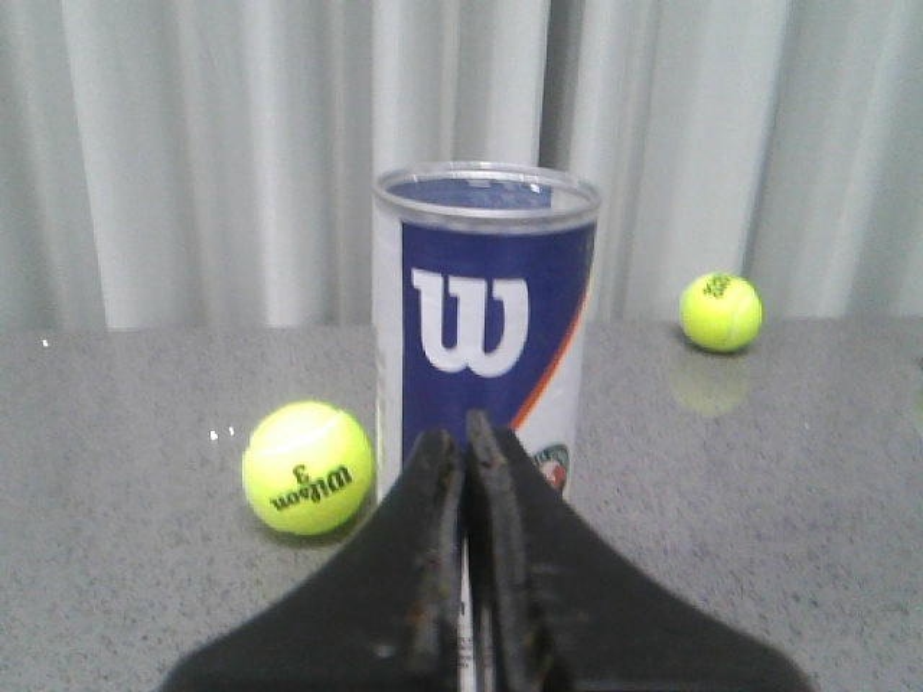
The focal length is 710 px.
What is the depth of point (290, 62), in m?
0.571
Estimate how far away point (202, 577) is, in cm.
35.3
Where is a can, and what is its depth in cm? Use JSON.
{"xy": [482, 253], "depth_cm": 20.1}
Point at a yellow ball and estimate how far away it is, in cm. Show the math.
Location: (309, 469)
Opposite edges: (307, 401), (307, 534)
Apparent size = 534 - 401 = 133 px
True size ≈ 6.8 cm
Depth = focal length × true size / apparent size = 710 × 6.8 / 133 = 36.3 cm
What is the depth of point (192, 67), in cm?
58.4
